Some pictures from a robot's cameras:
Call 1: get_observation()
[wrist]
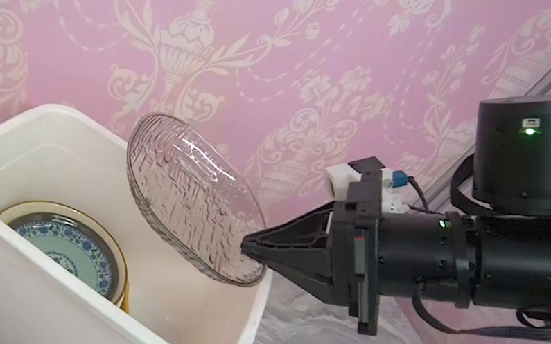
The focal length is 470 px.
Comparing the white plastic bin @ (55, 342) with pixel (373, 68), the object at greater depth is pixel (373, 68).
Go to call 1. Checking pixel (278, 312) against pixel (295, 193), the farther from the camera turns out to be pixel (295, 193).
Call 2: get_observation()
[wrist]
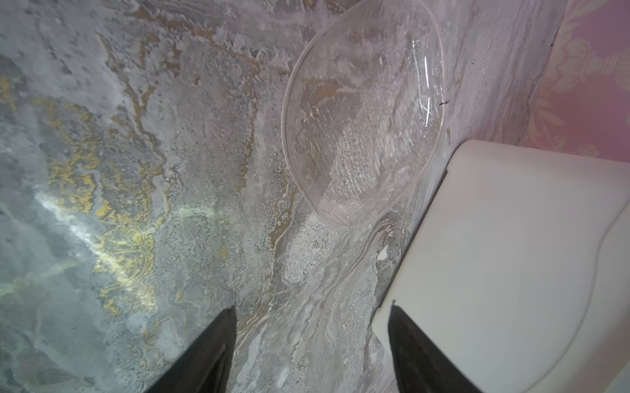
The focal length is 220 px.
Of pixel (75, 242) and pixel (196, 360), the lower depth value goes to pixel (196, 360).
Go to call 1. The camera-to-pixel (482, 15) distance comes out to 0.824 m.
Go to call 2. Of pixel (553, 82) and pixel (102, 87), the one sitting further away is pixel (553, 82).
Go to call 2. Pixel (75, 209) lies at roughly 0.107 m from the camera.
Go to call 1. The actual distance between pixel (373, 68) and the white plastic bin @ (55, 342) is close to 0.602 m.
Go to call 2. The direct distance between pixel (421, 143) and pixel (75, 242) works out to 0.268 m.
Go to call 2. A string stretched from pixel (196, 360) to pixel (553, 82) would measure 0.520 m.
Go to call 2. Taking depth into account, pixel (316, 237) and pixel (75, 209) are 0.154 m apart.
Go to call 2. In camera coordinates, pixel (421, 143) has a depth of 0.226 m.
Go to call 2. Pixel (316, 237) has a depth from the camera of 0.200 m.
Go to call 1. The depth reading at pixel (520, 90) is 0.962 m.
